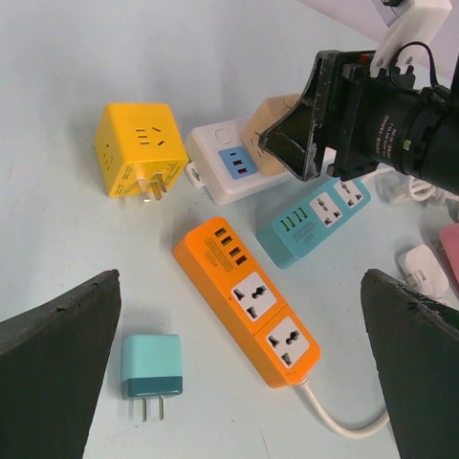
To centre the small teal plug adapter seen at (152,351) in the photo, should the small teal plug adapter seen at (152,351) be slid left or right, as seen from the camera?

Right.

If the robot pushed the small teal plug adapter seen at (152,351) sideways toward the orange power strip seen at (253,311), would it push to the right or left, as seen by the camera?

Right.

